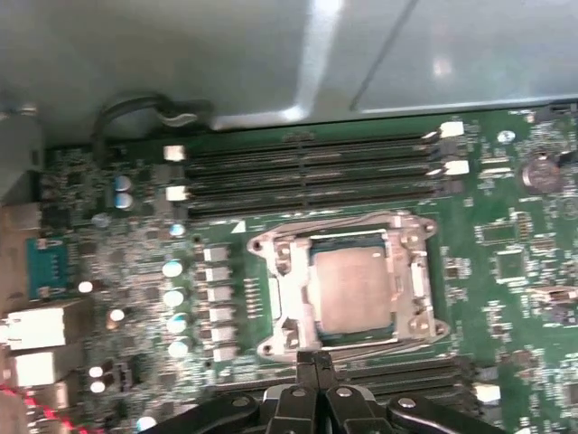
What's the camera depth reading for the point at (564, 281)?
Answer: 20.0 cm
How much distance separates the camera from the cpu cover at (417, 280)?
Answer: 19.0 cm
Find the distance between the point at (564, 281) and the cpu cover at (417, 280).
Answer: 8.8 cm
